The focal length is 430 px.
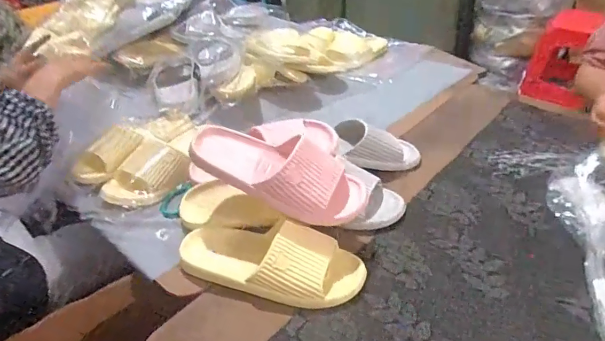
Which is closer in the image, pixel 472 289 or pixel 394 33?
pixel 472 289

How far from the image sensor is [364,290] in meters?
0.59

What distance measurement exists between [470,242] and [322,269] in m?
0.25

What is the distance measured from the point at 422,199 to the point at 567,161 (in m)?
0.30

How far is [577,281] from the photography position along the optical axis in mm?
601

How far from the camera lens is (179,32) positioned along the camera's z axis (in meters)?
1.11

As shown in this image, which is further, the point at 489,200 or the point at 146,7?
the point at 146,7

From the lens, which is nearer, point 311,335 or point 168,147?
point 311,335

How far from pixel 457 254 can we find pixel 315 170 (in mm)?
248

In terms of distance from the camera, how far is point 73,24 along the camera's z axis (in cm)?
117.3

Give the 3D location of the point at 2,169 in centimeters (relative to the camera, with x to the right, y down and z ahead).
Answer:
(-38.8, -0.2, 53.7)

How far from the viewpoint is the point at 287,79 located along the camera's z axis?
0.98 metres

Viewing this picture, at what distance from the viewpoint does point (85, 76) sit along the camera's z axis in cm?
83.0

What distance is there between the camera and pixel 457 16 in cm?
237.2

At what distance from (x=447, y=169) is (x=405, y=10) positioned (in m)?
1.56

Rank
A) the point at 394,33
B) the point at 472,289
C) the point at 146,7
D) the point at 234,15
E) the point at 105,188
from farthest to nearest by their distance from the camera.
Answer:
the point at 394,33, the point at 234,15, the point at 146,7, the point at 105,188, the point at 472,289

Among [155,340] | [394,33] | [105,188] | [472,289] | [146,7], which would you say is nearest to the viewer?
[155,340]

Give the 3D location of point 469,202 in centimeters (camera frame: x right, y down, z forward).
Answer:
(27.6, 5.4, 72.6)

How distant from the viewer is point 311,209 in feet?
1.93

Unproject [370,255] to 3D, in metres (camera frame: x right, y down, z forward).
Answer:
(0.098, 0.125, 0.633)

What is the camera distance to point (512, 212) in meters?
0.71

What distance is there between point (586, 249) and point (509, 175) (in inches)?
7.38

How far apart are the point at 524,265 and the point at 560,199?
177mm
